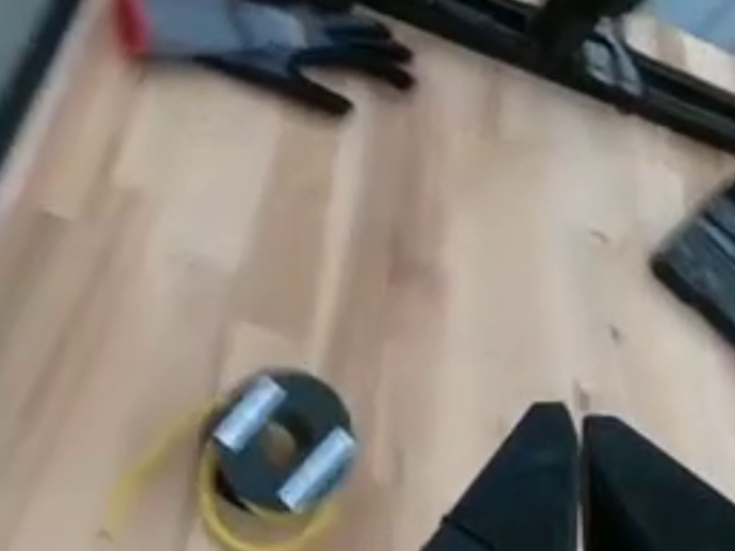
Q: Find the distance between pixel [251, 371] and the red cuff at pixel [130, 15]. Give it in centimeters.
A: Straight line: 26.5 cm.
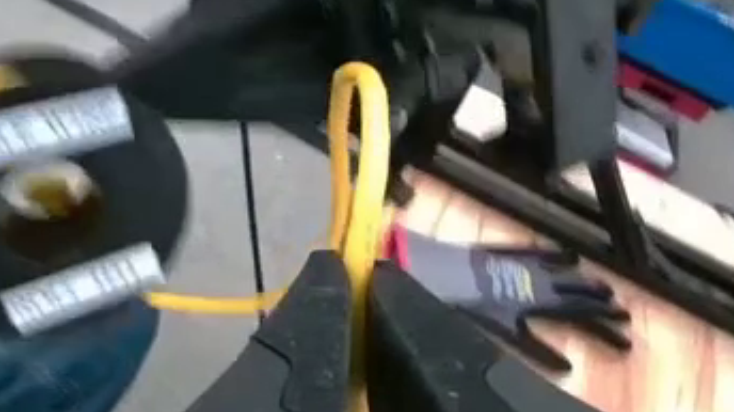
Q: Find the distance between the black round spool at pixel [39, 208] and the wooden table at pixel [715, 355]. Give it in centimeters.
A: Straight line: 63.1 cm.
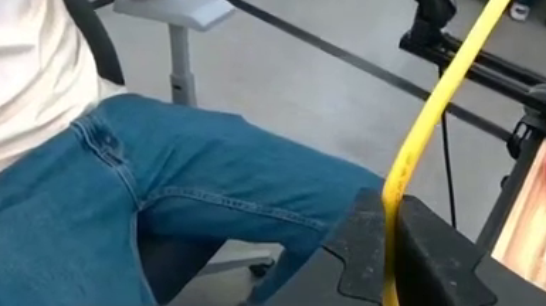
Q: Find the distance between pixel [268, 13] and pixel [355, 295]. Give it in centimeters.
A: Straight line: 231.0 cm.
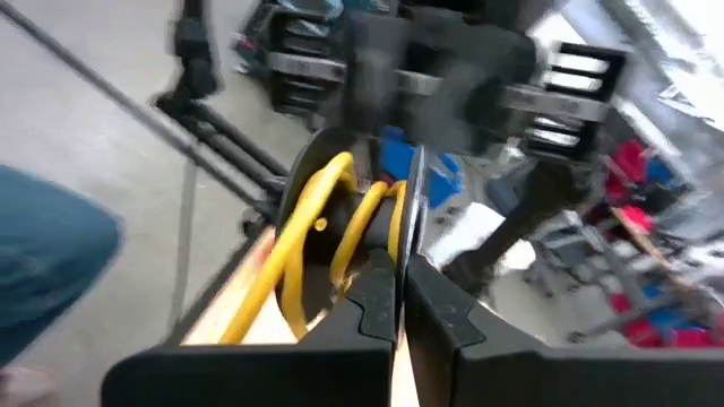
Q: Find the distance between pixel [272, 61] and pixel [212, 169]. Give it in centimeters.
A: Straight line: 164.8 cm.
